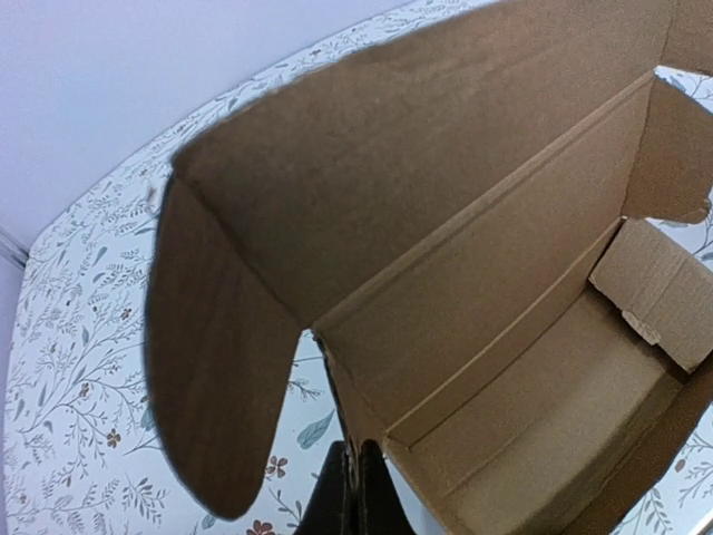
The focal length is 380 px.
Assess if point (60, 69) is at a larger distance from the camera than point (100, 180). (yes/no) no
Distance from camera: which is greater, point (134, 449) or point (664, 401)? point (134, 449)
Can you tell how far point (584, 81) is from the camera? 9.2 centimeters
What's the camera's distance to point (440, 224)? 9.6 centimeters
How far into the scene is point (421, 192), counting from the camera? 8.6 centimeters
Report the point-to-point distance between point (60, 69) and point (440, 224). 60.7 centimeters
